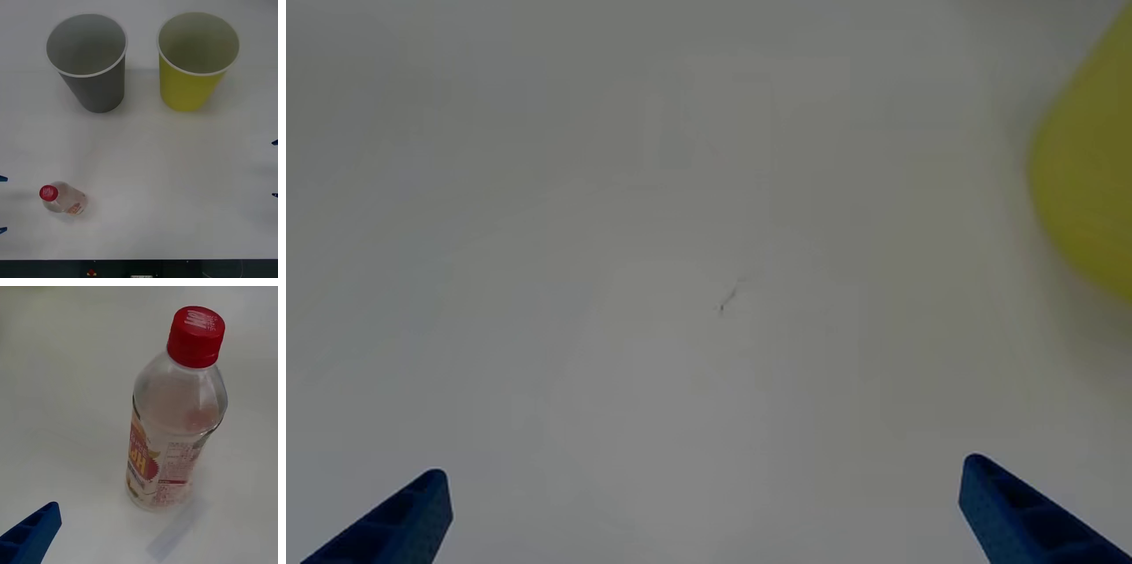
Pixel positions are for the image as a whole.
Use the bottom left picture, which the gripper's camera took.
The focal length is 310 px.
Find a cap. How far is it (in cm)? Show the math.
Position in the image: (196, 334)
Edge pixels: (188, 367), (203, 307)
Size in pixels = √((203 − 188)² + (367 − 307)²) = 62 px
Physical size ≈ 3.6 cm
Distance from the camera = focal length × physical size / size in pixels = 310 × 3.6 / 62 = 18.0 cm
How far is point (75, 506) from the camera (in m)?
0.31
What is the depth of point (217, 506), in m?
0.34
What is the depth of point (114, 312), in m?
0.50
